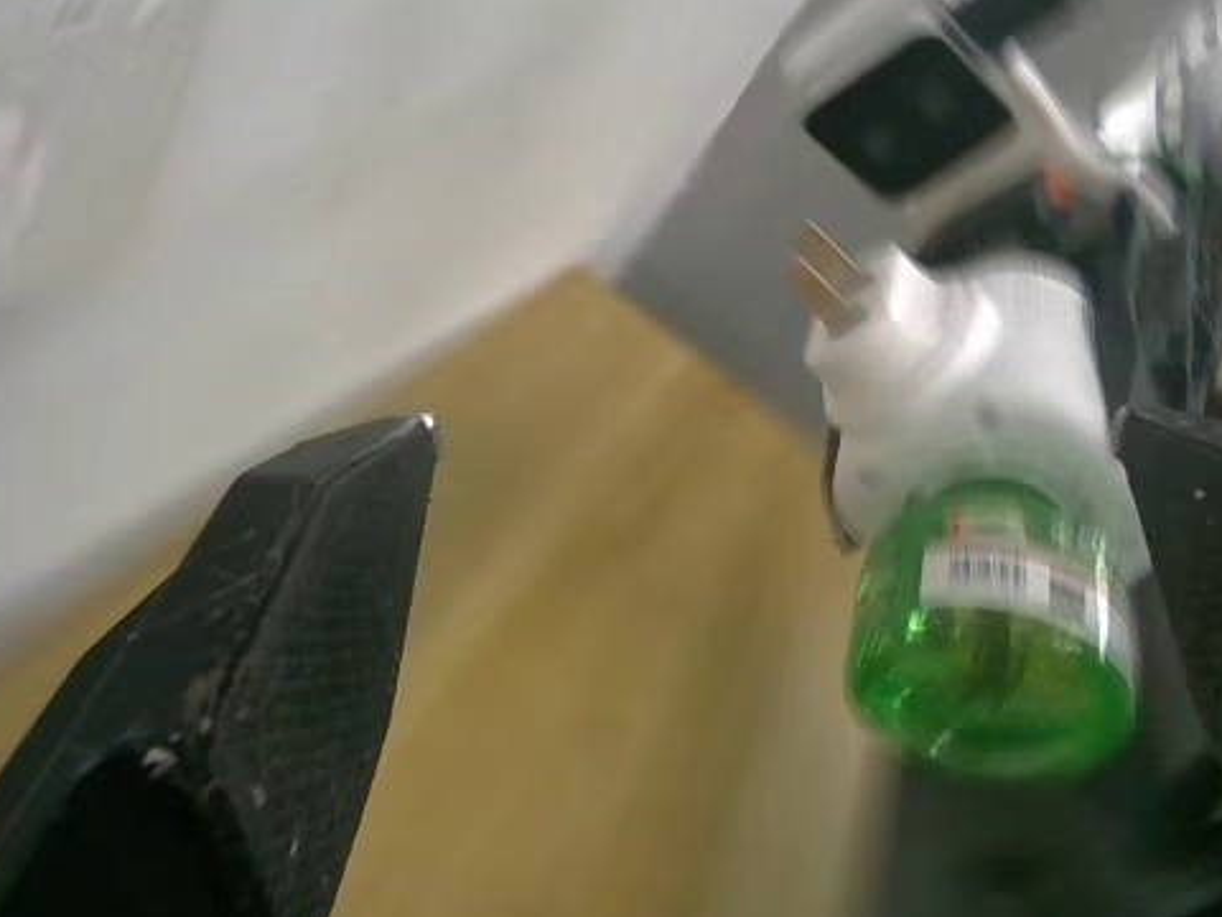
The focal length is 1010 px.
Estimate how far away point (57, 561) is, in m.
0.32
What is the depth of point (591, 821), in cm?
36.7
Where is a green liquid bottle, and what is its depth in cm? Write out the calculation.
Location: (994, 653)
Endpoints: (988, 778), (998, 480)
Size in pixels = √((998 − 988)² + (778 − 480)²) = 298 px
Physical size ≈ 4.8 cm
Distance from the camera = focal length × physical size ÷ size in pixels = 1010 × 4.8 ÷ 298 = 16.3 cm
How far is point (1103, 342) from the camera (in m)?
0.23
